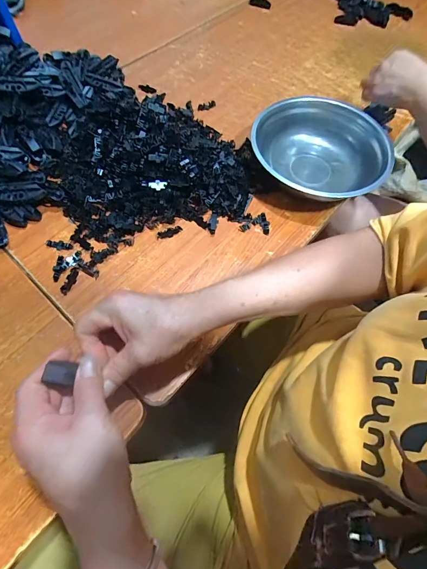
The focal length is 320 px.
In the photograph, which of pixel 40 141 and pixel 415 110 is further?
pixel 40 141

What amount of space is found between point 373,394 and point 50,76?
2.083 ft

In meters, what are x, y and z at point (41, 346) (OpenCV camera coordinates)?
(-0.198, 0.066, 0.371)

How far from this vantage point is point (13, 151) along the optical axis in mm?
438

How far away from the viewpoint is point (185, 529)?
39.4 centimetres

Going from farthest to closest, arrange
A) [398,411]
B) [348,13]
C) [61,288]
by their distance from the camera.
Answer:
[348,13], [61,288], [398,411]

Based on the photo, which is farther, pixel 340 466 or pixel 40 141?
pixel 40 141

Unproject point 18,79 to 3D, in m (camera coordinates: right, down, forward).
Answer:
(-0.308, -0.327, 0.462)

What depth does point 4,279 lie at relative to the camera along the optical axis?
1.325ft

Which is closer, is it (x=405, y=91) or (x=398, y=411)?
(x=398, y=411)

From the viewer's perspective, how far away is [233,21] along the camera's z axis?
26.60 inches

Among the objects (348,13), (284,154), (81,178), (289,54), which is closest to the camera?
(81,178)

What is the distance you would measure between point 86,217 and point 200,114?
0.928 ft

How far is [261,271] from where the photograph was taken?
1.049 ft

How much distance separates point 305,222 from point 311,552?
364 millimetres

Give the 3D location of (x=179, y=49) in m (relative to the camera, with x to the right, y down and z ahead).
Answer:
(-0.074, -0.505, 0.624)

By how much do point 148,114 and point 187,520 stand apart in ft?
1.73

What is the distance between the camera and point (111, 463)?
0.792ft

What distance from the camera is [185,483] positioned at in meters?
0.45

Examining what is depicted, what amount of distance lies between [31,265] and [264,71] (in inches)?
22.86

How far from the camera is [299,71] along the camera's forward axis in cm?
61.1

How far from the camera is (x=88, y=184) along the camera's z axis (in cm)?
44.6

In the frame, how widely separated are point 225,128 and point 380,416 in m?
0.48
